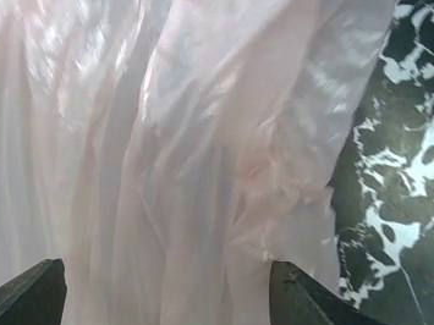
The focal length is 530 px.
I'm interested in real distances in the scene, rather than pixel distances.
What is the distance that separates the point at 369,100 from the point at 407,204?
5.6 centimetres

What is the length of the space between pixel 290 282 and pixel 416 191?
168 millimetres

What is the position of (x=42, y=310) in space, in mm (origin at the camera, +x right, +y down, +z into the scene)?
(-42, 36, 123)

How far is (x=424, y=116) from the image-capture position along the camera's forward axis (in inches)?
10.60

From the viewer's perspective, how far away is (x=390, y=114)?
274 millimetres

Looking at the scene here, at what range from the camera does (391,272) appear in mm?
265

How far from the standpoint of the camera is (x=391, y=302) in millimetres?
264

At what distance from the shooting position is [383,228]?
0.269 metres

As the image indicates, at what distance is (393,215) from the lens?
0.268 metres

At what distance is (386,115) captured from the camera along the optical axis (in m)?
0.274

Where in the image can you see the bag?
(76,145)

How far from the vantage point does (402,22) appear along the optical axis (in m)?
0.277

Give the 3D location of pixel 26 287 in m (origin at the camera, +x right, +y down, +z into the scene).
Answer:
(-0.043, 0.028, 0.114)

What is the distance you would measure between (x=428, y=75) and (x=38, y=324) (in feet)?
0.739
